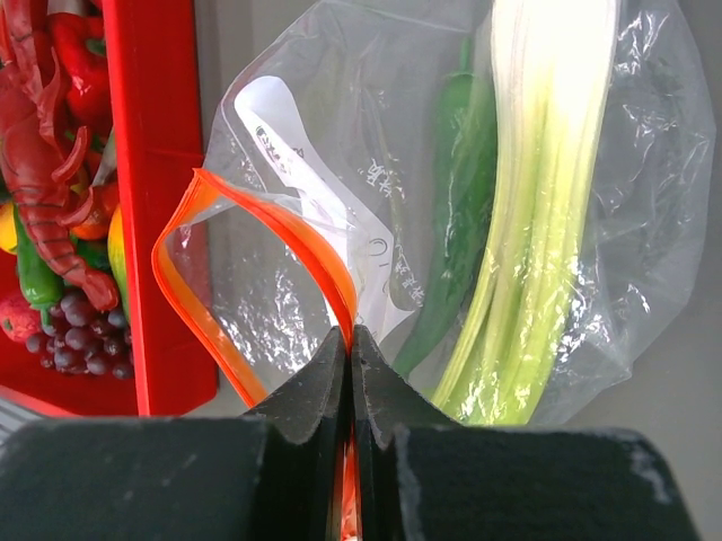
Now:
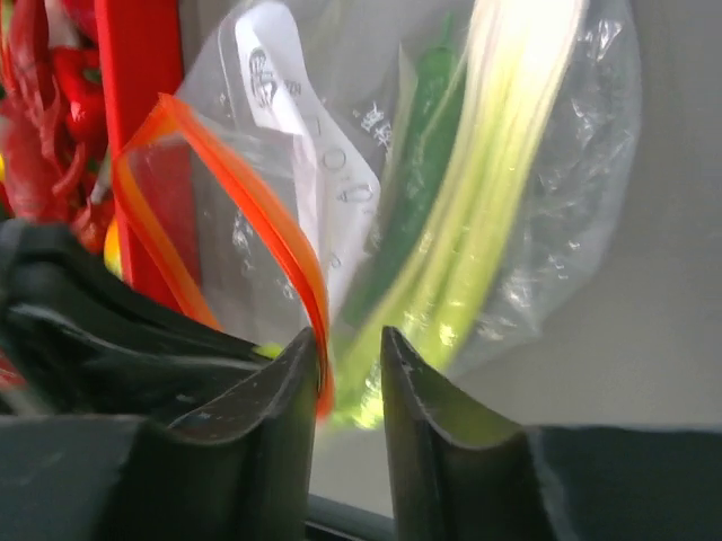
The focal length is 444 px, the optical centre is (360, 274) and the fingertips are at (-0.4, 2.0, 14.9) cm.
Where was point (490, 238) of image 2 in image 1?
[555, 265]
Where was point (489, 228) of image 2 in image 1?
[552, 254]
